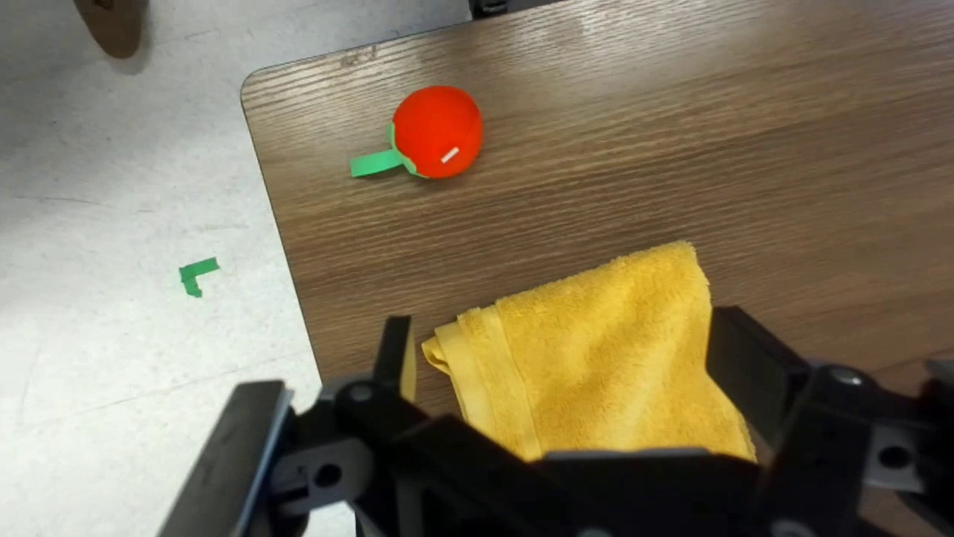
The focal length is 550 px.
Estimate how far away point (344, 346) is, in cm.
35.1
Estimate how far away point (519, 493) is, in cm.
7.8
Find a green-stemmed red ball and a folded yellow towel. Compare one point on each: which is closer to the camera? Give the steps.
Green-stemmed red ball: pixel (440, 131), depth ≈ 28.9 cm
Folded yellow towel: pixel (596, 366), depth ≈ 34.2 cm
Comparison: 28.9 < 34.2
Closer to the camera: green-stemmed red ball
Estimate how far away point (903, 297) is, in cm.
37.0
